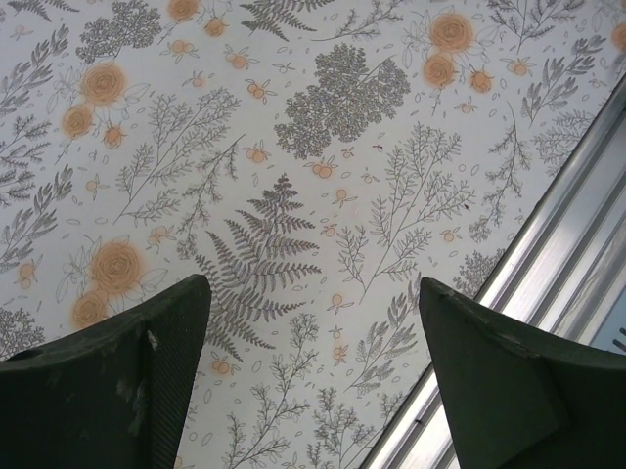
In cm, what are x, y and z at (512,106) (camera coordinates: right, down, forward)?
(18.1, -11.5, 33.9)

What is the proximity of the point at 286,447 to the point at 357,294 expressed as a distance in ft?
0.429

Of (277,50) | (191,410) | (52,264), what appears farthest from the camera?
(277,50)

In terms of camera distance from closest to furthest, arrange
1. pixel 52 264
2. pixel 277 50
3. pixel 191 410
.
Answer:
1. pixel 191 410
2. pixel 52 264
3. pixel 277 50

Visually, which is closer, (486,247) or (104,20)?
(486,247)

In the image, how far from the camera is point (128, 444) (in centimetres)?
8.7

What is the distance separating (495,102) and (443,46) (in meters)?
0.070

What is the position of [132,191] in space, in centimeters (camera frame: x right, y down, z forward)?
(-15.5, -3.9, 33.4)

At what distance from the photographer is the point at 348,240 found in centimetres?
32.2

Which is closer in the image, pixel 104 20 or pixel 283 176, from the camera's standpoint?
pixel 283 176

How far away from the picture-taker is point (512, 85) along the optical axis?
1.122 ft

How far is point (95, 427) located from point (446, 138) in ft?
1.087

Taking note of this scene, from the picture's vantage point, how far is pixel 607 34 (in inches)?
13.72

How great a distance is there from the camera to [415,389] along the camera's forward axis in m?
0.302

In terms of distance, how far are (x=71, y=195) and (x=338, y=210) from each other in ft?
0.771

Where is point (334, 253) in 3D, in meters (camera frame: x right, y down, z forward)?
(0.021, 0.015, 0.320)

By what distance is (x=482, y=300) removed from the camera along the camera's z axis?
311mm

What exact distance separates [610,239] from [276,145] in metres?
0.294

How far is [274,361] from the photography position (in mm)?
307

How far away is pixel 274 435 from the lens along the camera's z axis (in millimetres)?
297

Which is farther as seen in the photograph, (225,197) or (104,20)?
(104,20)

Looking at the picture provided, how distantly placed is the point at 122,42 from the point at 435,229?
33.7 cm

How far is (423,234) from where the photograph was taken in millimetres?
321
